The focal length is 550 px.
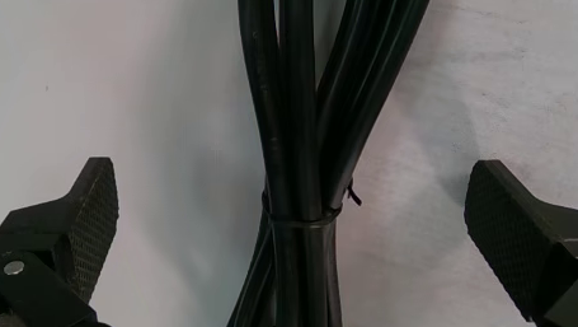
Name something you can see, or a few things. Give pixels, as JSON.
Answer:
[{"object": "cable", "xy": [342, 17]}]

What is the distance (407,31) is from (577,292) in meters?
0.07

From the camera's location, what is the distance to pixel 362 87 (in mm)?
147

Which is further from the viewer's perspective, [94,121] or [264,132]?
[94,121]

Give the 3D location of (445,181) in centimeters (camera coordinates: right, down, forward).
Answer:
(4.7, 0.5, 17.1)

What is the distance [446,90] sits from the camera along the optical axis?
6.39 inches

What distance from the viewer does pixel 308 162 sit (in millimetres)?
143

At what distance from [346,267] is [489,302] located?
0.05 metres

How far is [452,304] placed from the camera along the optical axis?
0.601 ft

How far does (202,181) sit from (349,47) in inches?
3.06

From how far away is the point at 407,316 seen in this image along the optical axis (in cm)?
18.9

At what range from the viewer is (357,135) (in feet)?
0.49

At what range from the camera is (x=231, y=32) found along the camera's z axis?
0.573 ft

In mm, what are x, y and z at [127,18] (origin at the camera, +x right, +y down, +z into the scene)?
(-55, -49, 183)

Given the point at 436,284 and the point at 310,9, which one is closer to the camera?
the point at 310,9

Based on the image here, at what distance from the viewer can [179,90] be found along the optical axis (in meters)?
0.19

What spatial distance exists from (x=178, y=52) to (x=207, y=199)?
0.05 meters
